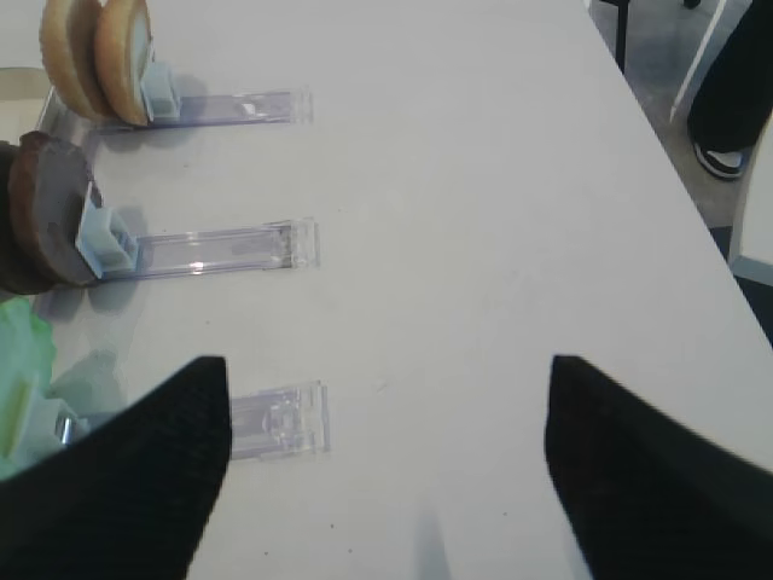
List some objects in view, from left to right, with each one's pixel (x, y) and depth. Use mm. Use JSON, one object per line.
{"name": "brown burger patty", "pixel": [18, 273], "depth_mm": 329}
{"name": "green lettuce leaf", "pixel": [27, 347], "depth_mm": 294}
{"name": "brown burger patty", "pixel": [50, 179], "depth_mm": 327}
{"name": "white plastic block", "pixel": [105, 243], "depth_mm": 363}
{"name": "clear plastic tray", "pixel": [284, 422], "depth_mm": 329}
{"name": "clear plastic tray", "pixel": [286, 105], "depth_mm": 491}
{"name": "clear plastic tray", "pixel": [289, 243], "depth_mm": 404}

